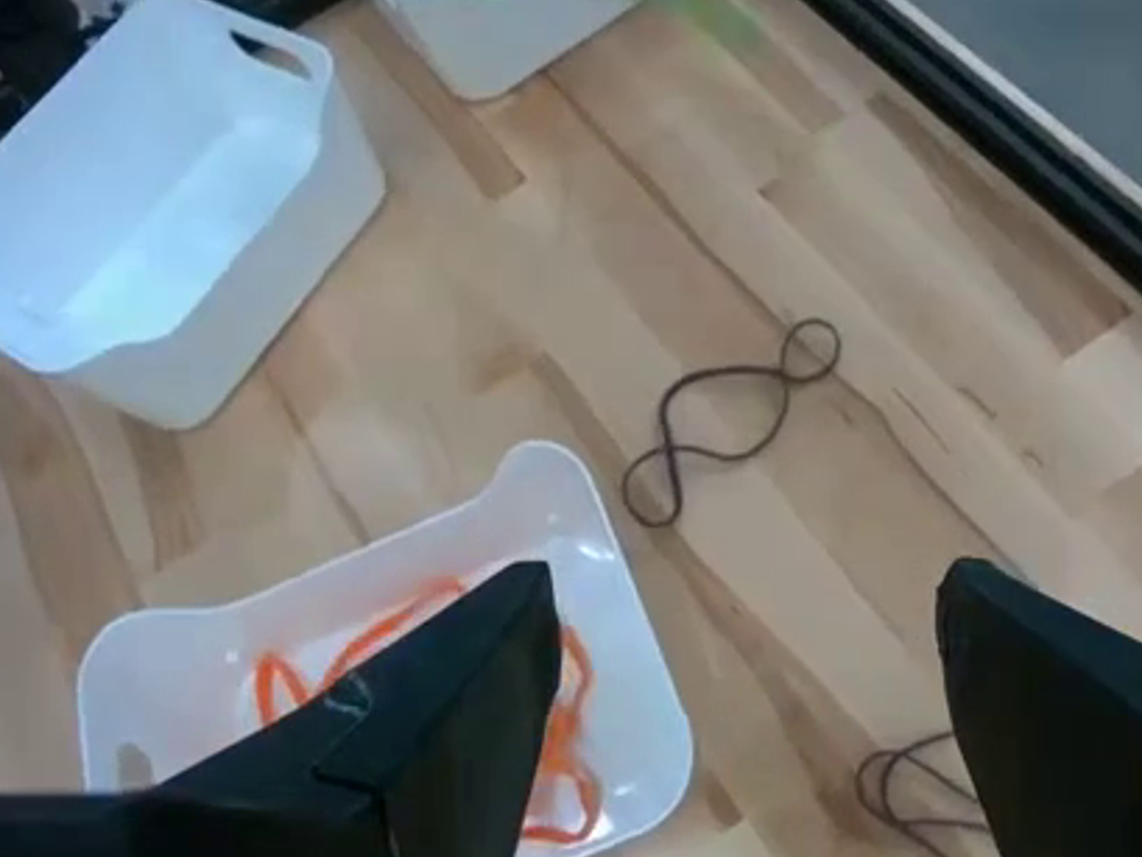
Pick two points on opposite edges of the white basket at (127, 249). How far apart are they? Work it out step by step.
Physical span ≈ 15.5 cm
Opposite edges: (38, 107), (292, 308)
Span in pixels = sqrt((292 - 38)^2 + (308 - 107)^2) = 324 px
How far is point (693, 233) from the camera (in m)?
0.451
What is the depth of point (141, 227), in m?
0.503
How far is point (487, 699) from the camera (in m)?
0.077
